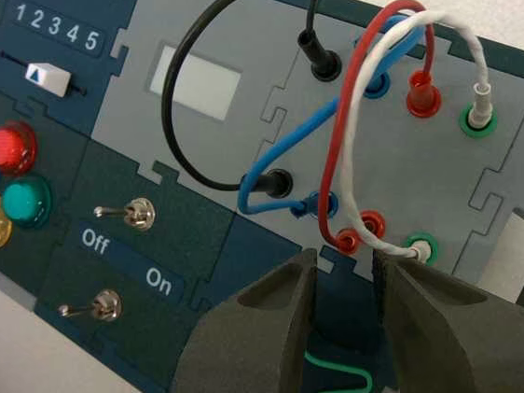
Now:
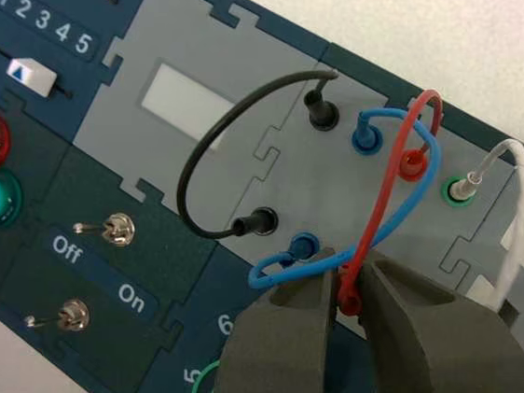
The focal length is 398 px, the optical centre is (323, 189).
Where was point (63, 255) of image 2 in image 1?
[92, 247]
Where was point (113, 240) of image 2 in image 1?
[134, 224]
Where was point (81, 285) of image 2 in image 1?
[111, 275]
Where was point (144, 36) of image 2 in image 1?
[145, 23]
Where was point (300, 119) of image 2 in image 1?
[303, 74]
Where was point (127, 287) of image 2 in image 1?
[153, 271]
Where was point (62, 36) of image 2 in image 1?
[73, 38]
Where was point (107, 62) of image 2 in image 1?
[115, 54]
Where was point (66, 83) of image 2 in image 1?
[80, 81]
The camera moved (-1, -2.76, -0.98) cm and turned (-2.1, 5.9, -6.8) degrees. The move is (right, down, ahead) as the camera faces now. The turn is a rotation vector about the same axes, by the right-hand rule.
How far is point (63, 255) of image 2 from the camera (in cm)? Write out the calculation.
In image 1: (92, 247)
Lens distortion: small
Corrected for the turn = (92, 247) rotated by (2.1, -5.9, 6.8) degrees = (30, 204)
Shift in y = 204 − 255 = -51 px
Pixels from centre = 204 − 189 = 15 px
Depth = (focal length × move down − pixels from centre × move ahead) ÷ shift = (398 × (-2.76) − 15 × (-0.98)) ÷ (-51) = (-1098.48 − (-14.7)) ÷ (-51) = -1083.78 ÷ (-51) = 21.3 cm
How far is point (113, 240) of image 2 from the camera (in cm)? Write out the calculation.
In image 1: (134, 224)
Lens distortion: small
Corrected for the turn = (134, 224) rotated by (2.1, -5.9, 6.8) degrees = (79, 185)
Shift in y = 185 − 240 = -55 px
Pixels from centre = 185 − 189 = -4 px
Depth = (focal length × move down − pixels from centre × move ahead) ÷ shift = (398 × (-2.76) − (-4) × (-0.98)) ÷ (-55) = (-1098.48 − 3.92) ÷ (-55) = -1102.4 ÷ (-55) = 20.0 cm
